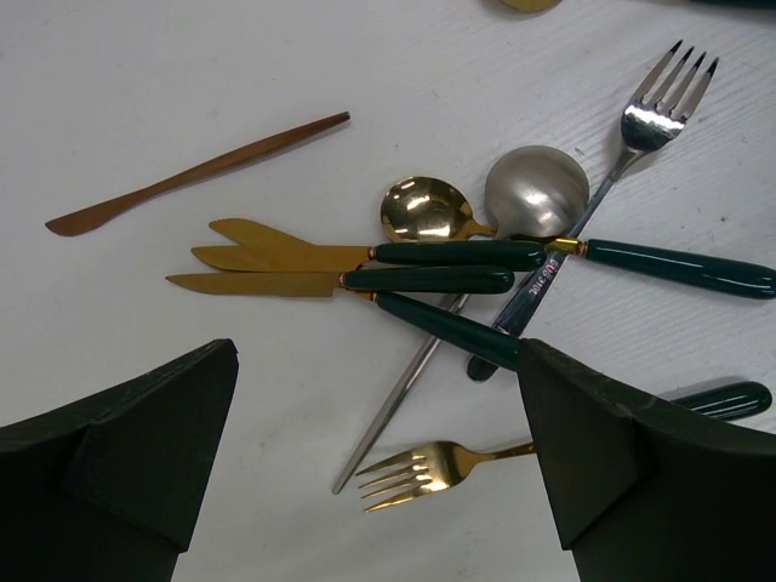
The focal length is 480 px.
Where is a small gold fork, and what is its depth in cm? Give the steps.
Location: (438, 466)
Edge pixels: (438, 441), (452, 486)
Span in the image = √((452 - 438)² + (486 - 441)²) = 47 px
Real span ≈ 2.3 cm
Distance from the camera = focal length · real span / span in the image = 480 · 2.3 / 47 = 23.5 cm
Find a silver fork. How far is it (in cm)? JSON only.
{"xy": [656, 115], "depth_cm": 21.3}
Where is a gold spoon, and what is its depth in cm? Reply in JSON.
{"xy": [424, 209], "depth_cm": 23.0}
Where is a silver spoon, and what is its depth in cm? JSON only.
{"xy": [537, 188], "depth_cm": 22.4}
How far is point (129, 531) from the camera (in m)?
0.091
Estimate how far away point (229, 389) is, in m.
0.147
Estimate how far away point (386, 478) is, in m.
0.244
